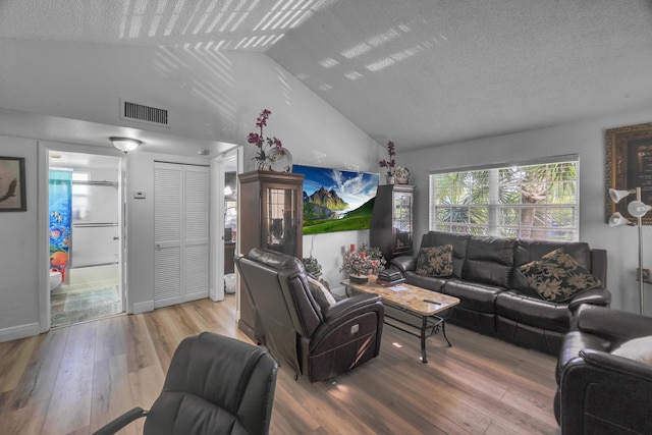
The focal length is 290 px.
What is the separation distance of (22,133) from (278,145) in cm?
249

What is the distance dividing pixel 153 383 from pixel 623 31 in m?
4.53

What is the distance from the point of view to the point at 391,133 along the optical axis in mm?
4461

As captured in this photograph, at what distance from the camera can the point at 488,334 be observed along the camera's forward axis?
3117 mm

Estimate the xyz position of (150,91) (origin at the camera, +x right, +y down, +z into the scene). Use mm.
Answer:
(-1654, -1189, 2707)

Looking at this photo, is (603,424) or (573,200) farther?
(573,200)

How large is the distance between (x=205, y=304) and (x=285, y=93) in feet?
10.1

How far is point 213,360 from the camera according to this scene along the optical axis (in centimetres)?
117

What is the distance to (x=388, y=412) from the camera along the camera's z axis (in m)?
1.96

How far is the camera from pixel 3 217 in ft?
9.51

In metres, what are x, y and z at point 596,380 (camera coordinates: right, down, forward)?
(1.16, 0.70, 1.24)

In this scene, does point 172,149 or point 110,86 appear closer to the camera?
point 110,86

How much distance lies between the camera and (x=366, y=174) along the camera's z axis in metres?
4.47

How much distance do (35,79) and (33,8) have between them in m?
0.57

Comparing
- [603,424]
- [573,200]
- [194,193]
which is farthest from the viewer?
[194,193]

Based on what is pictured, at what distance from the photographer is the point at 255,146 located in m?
3.43

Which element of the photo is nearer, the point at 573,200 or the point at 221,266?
the point at 573,200

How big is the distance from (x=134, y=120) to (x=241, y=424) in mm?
2683

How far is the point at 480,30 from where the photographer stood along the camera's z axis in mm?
2439

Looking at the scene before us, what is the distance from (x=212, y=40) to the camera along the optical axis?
9.31 feet

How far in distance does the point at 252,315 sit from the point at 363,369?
1189 mm

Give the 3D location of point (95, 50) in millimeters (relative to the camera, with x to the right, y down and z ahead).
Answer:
(-1949, -1411, 2430)

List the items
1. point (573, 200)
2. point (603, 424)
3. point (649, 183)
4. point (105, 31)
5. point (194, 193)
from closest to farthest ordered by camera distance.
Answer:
point (603, 424), point (105, 31), point (649, 183), point (573, 200), point (194, 193)
